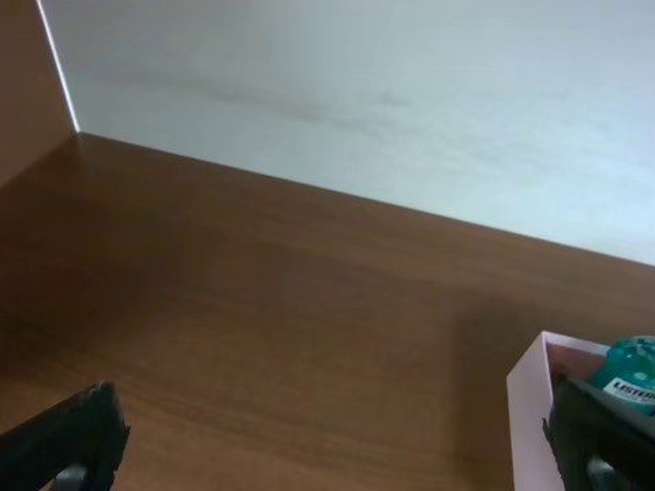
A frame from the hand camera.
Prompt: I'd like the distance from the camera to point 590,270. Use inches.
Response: Close to 25.5 inches.

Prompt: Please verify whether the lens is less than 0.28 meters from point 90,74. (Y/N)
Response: N.

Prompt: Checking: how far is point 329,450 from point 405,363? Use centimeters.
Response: Just about 13.4 centimeters.

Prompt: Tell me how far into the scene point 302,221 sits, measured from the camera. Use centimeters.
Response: Looks like 66.0 centimeters.

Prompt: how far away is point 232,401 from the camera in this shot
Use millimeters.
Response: Its depth is about 450 millimeters.

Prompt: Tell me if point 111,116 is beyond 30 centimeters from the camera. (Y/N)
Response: Y.

